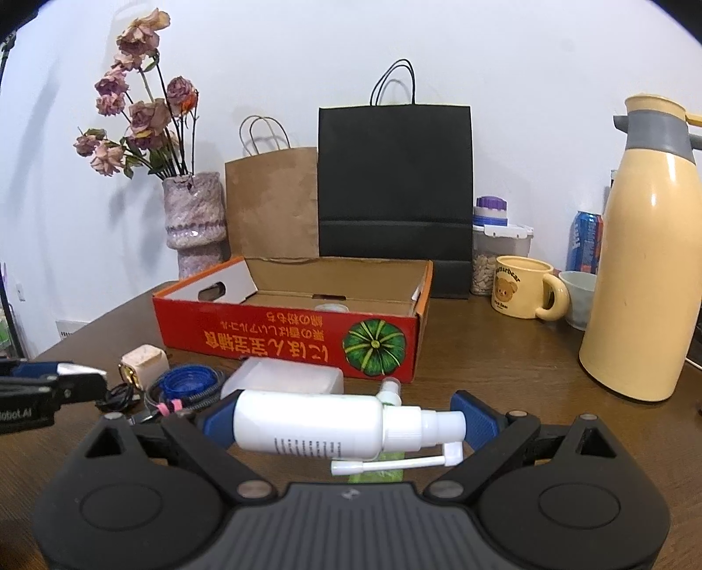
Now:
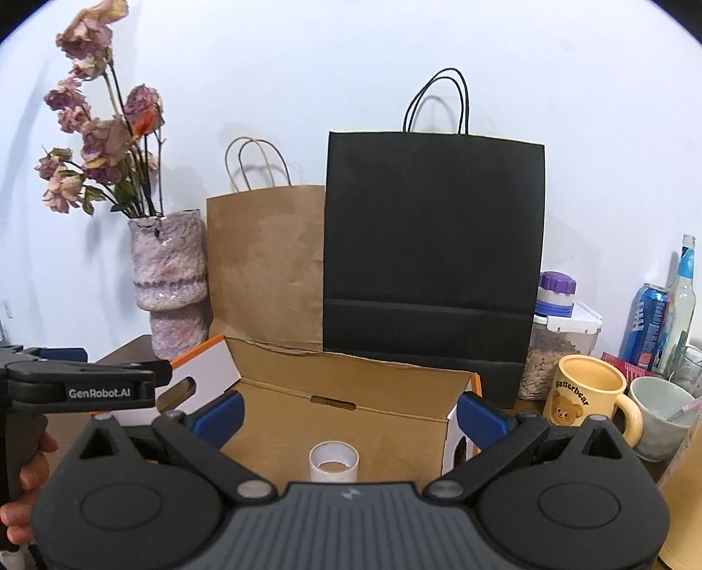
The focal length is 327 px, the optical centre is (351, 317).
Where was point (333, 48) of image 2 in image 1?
[318, 47]
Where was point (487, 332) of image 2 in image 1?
[438, 238]
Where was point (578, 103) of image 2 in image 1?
[509, 75]
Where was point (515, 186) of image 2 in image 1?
[449, 135]
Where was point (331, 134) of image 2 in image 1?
[320, 109]
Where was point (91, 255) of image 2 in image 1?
[115, 222]
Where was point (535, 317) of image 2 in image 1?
[474, 226]
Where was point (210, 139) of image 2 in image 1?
[224, 118]
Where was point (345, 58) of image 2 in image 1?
[328, 54]
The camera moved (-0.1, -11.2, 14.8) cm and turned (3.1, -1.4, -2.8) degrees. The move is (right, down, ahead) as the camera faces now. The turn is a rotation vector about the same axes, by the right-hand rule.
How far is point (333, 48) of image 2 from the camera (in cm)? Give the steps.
Same point in image 1: (318, 47)
Lens distortion: too large to triangulate
Depth by eye ≈ 38.1 cm
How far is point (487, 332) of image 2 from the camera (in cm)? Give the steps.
Same point in image 1: (438, 238)
Lens distortion: too large to triangulate
Depth by eye ≈ 36.1 cm
